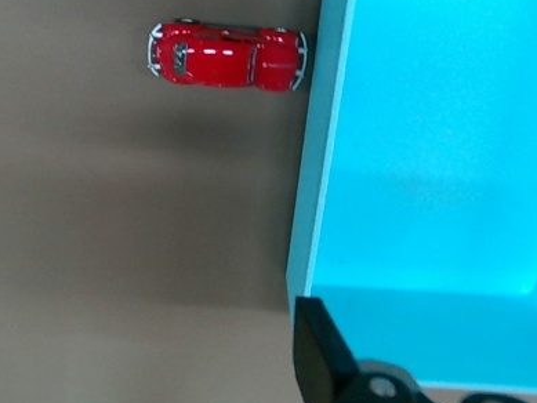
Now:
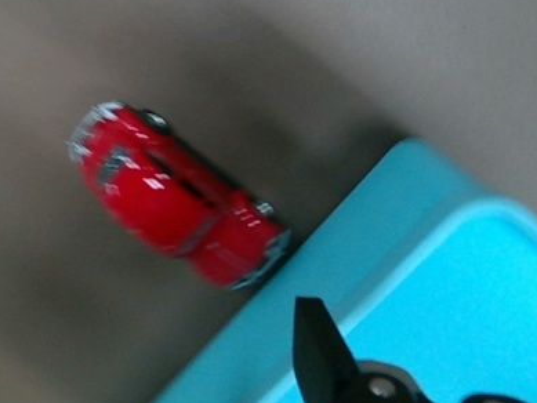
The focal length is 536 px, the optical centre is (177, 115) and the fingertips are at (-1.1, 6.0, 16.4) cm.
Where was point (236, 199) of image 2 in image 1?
[262, 32]
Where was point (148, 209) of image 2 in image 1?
[215, 68]
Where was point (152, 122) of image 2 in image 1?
[184, 22]
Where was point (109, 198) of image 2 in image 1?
[190, 78]
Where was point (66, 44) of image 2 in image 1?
[108, 12]
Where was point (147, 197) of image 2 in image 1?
[210, 62]
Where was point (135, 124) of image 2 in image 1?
[176, 28]
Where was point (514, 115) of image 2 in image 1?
out of view
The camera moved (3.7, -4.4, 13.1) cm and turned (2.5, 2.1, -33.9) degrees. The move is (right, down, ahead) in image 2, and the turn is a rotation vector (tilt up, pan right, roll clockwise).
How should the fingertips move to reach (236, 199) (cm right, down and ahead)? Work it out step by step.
In image 1: (262, 32)
Lens distortion: small
Corrected for the turn = (262, 32) rotated by (-2.5, -2.1, 33.9) degrees = (268, 110)
Parallax in y = 110 − 199 = -89 px
Pixels from centre = 110 − 115 = -5 px
Depth = (focal length × move down − pixels from centre × move ahead) ÷ parallax = (536 × (-4.4) − (-5) × 13.1) ÷ (-89) = (-2358.4 − (-65.5)) ÷ (-89) = -2292.9 ÷ (-89) = 25.8 cm
Right of the camera = (x − centre x) × depth ÷ focal length = (236 − 177) × 25.8 ÷ 536 = 2.8 cm
Down from the camera = (y − centre y) × depth ÷ focal length = (199 − 115) × 25.8 ÷ 536 = 4.0 cm
Offset = (right, down, depth) − fingertips = (2.8, 4.0, 25.8) − (-1.1, 6.0, 16.4) = (3.9, -2.0, 9.4) cm
Would the fingertips close on that exact spot? no
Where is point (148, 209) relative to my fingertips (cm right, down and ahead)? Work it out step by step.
In image 1: (215, 68)
Lens distortion: small
Corrected for the turn = (215, 68) rotated by (-2.5, -2.1, 33.9) degrees = (209, 114)
Parallax in y = 114 − 209 = -95 px
Pixels from centre = 114 − 115 = -1 px
Depth = (focal length × move down − pixels from centre × move ahead) ÷ parallax = (536 × (-4.4) − (-1) × 13.1) ÷ (-95) = (-2358.4 − (-13.1)) ÷ (-95) = -2345.3 ÷ (-95) = 24.7 cm
Right of the camera = (x − centre x) × depth ÷ focal length = (148 − 177) × 24.7 ÷ 536 = -1.3 cm
Down from the camera = (y − centre y) × depth ÷ focal length = (209 − 115) × 24.7 ÷ 536 = 4.3 cm
Offset = (right, down, depth) − fingertips = (-1.3, 4.3, 24.7) − (-1.1, 6.0, 16.4) = (-0.2, -1.7, 8.3) cm
Would the fingertips close on that exact spot? no
